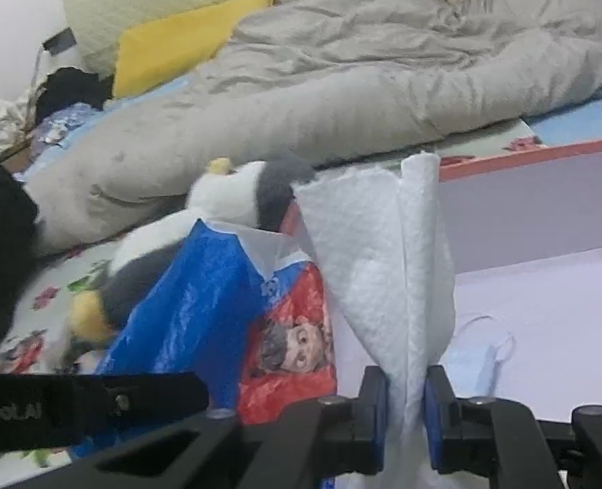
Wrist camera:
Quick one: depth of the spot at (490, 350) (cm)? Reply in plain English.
The spot at (490, 350) sits 39.1 cm from the camera.
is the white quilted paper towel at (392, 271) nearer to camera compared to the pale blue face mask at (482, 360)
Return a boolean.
true
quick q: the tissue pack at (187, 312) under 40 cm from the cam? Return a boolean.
true
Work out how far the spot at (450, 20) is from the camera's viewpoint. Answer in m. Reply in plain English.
Measured from the camera, the spot at (450, 20) is 0.867 m away.
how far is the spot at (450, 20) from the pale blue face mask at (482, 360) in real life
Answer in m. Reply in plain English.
Measured point to point, the pale blue face mask at (482, 360) and the spot at (450, 20) are 0.721 m apart.
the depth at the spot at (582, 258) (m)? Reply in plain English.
The camera sees the spot at (582, 258) at a depth of 0.431 m.
